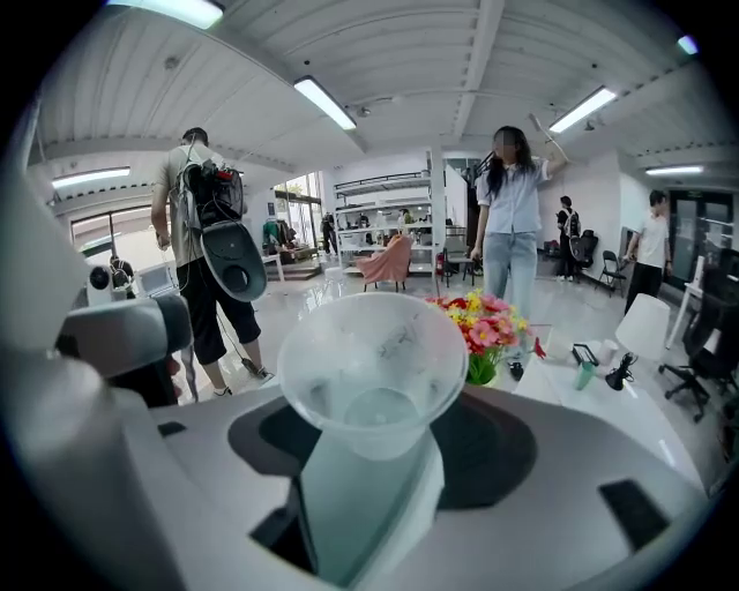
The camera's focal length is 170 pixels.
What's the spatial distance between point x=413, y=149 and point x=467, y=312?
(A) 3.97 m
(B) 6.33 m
(A) 3.97 m
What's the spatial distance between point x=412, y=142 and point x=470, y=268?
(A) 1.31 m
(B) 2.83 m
(B) 2.83 m
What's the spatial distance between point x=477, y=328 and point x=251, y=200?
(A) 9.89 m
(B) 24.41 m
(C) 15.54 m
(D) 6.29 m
(D) 6.29 m
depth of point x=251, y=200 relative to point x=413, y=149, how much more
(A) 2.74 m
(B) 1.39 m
(B) 1.39 m
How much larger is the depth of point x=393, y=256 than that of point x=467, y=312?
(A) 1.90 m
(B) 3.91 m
(A) 1.90 m
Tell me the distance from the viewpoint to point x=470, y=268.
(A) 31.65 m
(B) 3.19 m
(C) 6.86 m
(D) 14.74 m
(B) 3.19 m
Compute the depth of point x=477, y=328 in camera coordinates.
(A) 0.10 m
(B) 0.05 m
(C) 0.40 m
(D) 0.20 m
(D) 0.20 m
